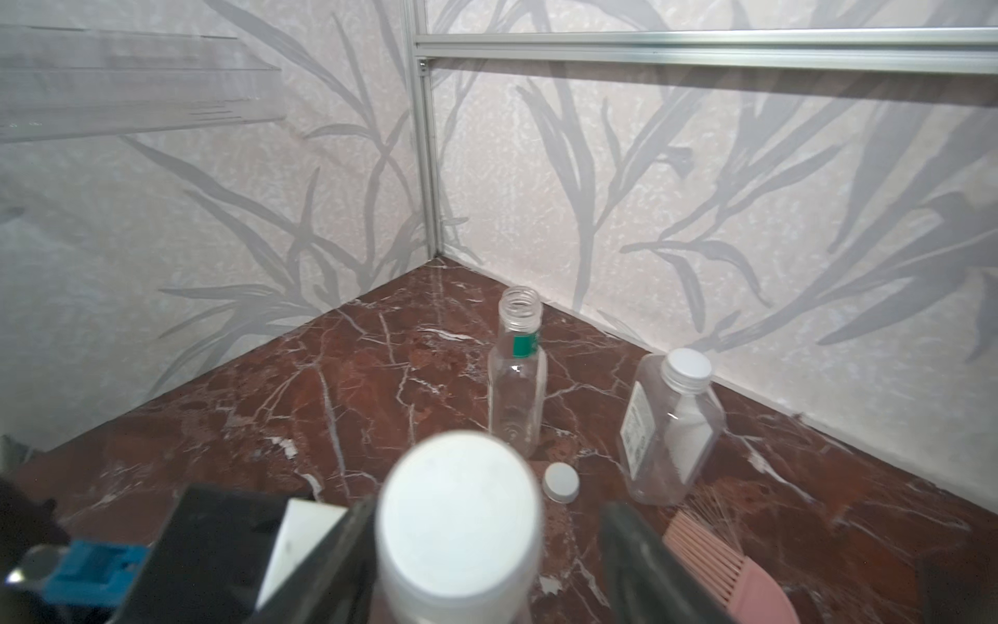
For this image, determine the depth of the white cap at x=459, y=519. Reply in plain English.
Answer: Estimated at 8.0 cm.
Looking down from my wrist, is the open round bottle at x=516, y=378 off to my left?
Answer: No
What is the remaining forward travel for the fingers to reach the loose cap at x=560, y=482? Reply in plain English.
Answer: Roughly 21.3 cm ahead of the tips.
Whether the loose cap at x=560, y=482 is to the gripper's right.
Answer: Yes
Estimate depth: the squarer bottle at x=669, y=427. Reply in plain English.
Answer: Depth: 32.0 cm.
Side of the squarer bottle at x=669, y=427 with respect to the end effector: left or right? Reply in plain English.
Answer: Confirmed: right.
